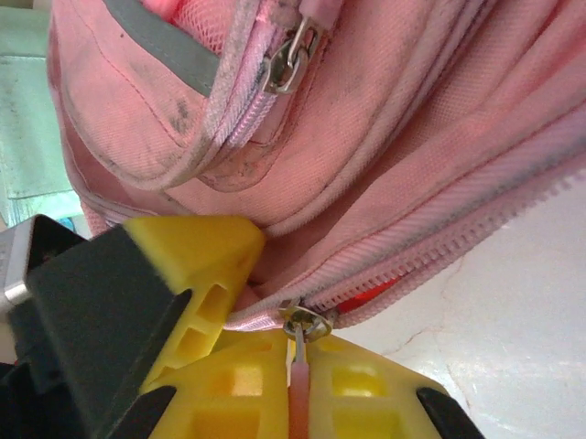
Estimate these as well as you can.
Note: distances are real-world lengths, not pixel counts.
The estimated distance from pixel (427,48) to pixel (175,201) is 10.8 cm.
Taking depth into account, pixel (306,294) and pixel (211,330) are 2.8 cm apart.
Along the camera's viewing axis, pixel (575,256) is 11.5 cm out.
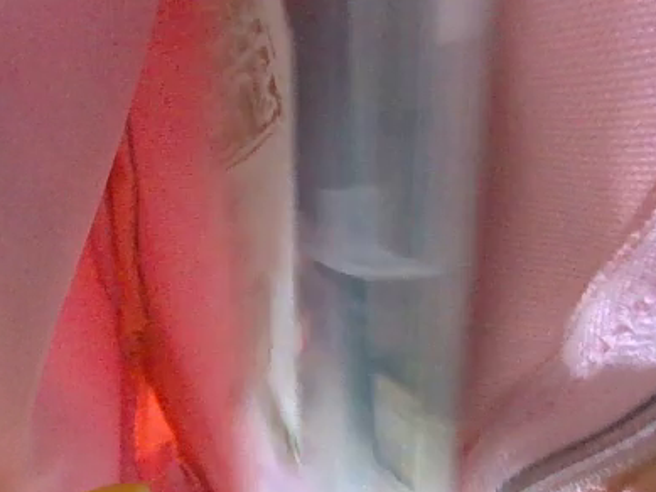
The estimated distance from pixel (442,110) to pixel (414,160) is 0.8 cm.
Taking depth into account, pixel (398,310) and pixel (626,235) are 3.7 cm apart.
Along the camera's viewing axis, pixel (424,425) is 10.1 cm out.
